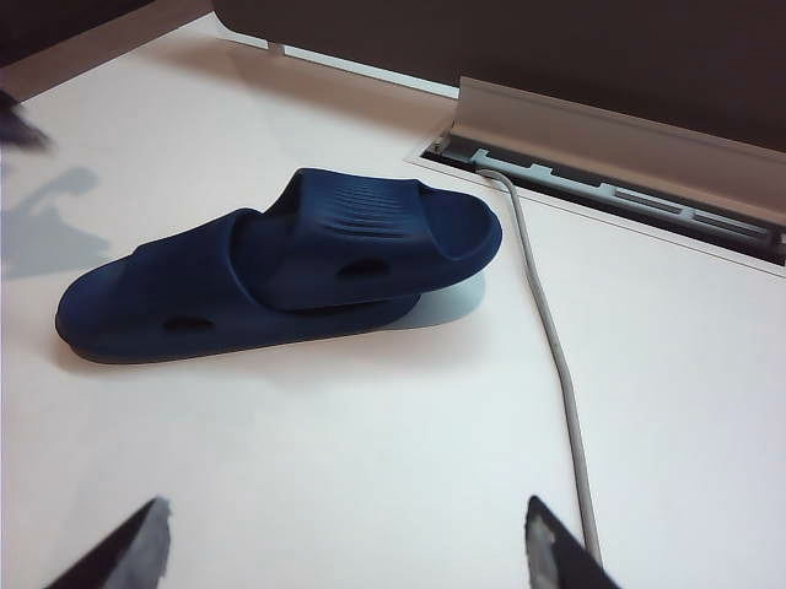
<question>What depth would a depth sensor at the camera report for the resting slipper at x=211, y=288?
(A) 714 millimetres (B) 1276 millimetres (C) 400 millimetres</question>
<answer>C</answer>
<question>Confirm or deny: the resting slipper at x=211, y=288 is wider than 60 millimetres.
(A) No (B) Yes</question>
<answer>B</answer>
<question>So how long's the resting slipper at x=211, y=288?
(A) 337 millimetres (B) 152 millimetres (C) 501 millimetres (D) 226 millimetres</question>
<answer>A</answer>
